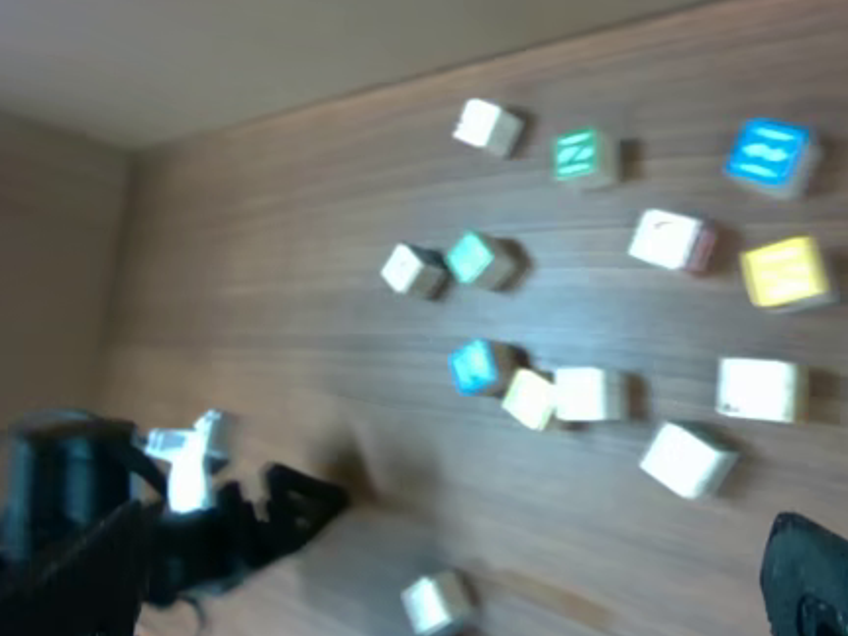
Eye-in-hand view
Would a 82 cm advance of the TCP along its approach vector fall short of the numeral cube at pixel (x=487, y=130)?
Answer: no
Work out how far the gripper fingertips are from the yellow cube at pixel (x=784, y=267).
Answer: 27.5 cm
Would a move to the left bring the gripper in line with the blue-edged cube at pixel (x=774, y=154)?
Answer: no
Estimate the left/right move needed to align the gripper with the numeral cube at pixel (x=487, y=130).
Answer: right: 1.9 cm
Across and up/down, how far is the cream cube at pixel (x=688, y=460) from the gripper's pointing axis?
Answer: right: 11.9 cm, down: 13.8 cm
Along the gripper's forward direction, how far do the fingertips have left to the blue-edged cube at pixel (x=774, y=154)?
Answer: 25.4 cm
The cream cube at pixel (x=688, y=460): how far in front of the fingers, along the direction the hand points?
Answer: 19.7 cm
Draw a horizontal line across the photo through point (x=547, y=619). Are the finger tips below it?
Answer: no
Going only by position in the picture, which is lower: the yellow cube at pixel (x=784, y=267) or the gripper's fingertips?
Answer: the gripper's fingertips
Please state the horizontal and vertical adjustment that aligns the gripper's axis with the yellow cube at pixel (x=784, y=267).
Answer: right: 15.9 cm, down: 4.0 cm
